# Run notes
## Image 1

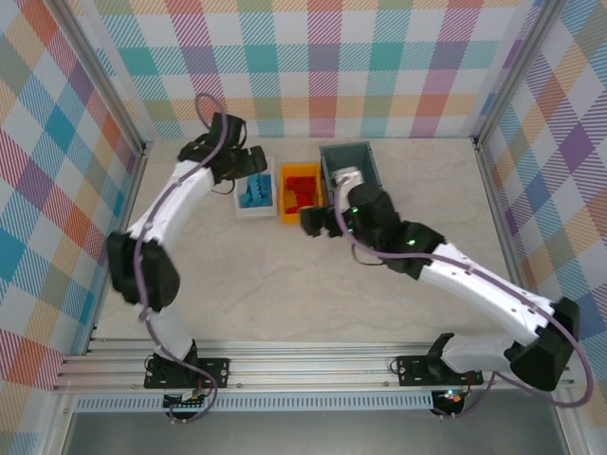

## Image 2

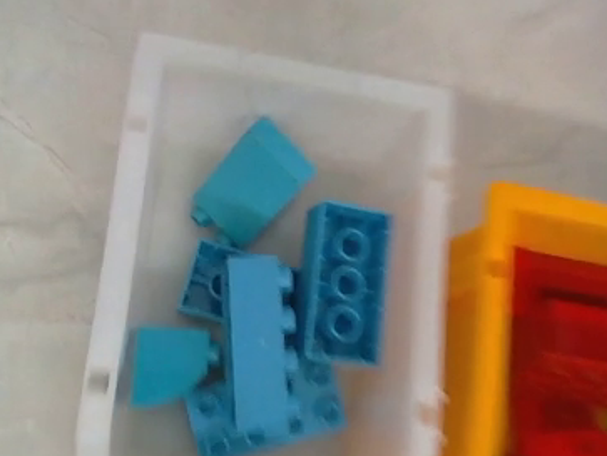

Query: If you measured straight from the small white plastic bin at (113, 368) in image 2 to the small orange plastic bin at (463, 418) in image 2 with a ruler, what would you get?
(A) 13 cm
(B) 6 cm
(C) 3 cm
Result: (A) 13 cm
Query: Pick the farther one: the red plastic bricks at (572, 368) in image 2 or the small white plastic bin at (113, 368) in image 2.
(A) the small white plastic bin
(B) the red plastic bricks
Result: (B) the red plastic bricks
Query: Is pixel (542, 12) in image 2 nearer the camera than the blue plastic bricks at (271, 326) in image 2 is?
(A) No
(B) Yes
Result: (A) No
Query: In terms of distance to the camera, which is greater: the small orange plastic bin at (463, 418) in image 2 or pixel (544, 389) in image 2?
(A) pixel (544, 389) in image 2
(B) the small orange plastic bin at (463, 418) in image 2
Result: (A) pixel (544, 389) in image 2
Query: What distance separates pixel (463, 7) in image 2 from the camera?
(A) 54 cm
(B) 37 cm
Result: (B) 37 cm
